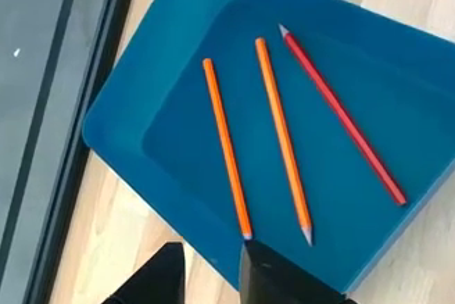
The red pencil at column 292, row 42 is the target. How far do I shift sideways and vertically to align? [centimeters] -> 9.1 cm right, 4.4 cm up
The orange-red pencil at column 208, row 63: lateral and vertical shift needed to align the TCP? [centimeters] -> 2.8 cm right, 2.4 cm up
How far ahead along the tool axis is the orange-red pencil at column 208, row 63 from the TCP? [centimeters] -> 32.3 cm
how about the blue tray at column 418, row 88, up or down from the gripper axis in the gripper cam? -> Up
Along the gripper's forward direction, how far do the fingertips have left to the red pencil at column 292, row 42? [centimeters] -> 28.2 cm
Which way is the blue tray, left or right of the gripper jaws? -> Right
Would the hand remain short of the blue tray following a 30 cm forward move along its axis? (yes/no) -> No
